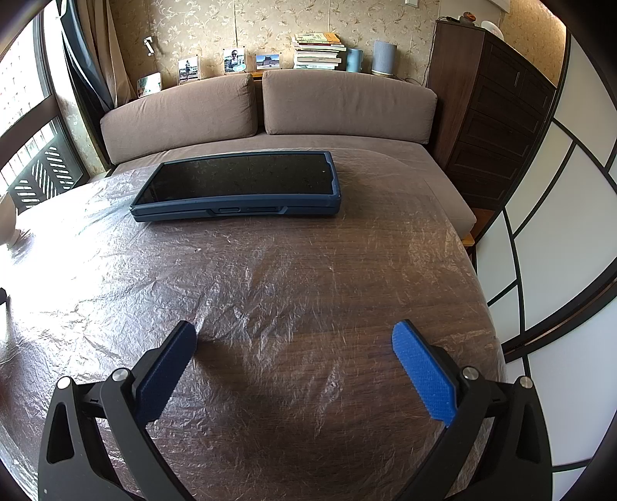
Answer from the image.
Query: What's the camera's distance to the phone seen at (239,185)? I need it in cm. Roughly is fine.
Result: Approximately 15 centimeters.
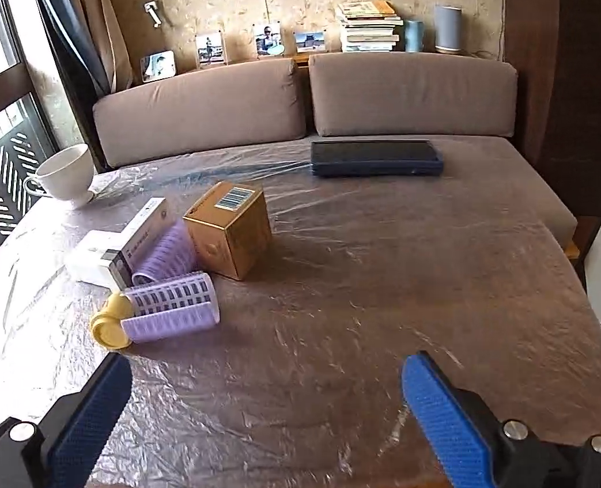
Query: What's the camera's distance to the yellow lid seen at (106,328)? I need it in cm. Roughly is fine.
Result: Approximately 23 centimeters.
